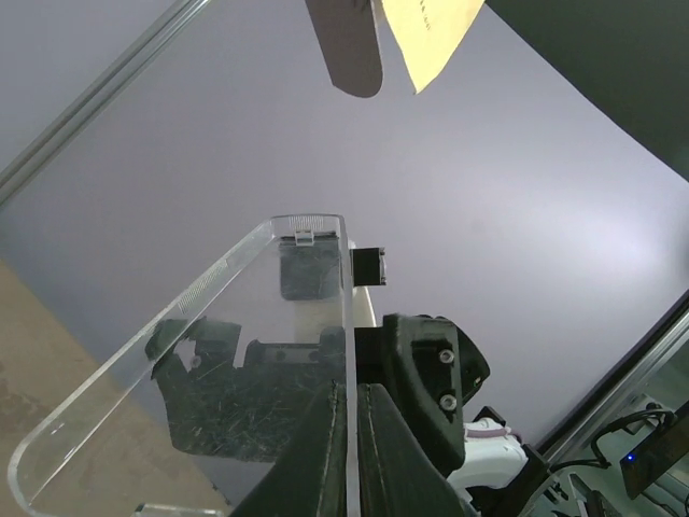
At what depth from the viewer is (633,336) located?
72.8cm

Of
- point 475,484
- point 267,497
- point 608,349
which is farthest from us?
point 608,349

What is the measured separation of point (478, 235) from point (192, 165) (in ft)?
1.757

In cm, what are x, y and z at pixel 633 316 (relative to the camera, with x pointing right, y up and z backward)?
(50.5, -9.9, -73.1)

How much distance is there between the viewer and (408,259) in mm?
751

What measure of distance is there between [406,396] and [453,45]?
0.519ft

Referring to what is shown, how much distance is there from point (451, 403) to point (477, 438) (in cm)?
28.3

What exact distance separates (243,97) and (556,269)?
647 millimetres

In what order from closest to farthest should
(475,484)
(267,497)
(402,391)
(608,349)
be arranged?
(267,497)
(402,391)
(475,484)
(608,349)

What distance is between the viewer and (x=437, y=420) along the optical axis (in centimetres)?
16.4

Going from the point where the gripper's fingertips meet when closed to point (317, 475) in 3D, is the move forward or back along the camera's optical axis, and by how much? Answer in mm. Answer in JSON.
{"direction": "back", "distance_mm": 39}

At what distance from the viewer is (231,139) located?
2.534ft

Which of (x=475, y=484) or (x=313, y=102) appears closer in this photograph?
(x=475, y=484)

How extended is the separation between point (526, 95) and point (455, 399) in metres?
0.741

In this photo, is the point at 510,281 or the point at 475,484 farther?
the point at 510,281

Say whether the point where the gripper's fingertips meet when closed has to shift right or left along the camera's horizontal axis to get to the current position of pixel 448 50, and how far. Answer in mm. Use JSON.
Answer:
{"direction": "right", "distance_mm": 46}

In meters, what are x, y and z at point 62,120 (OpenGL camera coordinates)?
(-0.514, 0.254, -0.755)

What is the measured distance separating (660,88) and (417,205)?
45.6cm

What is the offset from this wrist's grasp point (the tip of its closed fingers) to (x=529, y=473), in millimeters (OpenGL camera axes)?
(203, -204, -369)

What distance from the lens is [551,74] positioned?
2.524 feet

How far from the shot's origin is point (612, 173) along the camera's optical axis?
2.468 ft

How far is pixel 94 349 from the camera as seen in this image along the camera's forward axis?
0.741m

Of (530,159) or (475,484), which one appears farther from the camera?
(530,159)

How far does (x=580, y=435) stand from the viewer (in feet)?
2.272

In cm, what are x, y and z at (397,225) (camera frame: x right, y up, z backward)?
(9.3, 6.1, -75.6)

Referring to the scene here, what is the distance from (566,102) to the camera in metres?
0.765

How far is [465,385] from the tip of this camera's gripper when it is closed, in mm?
212
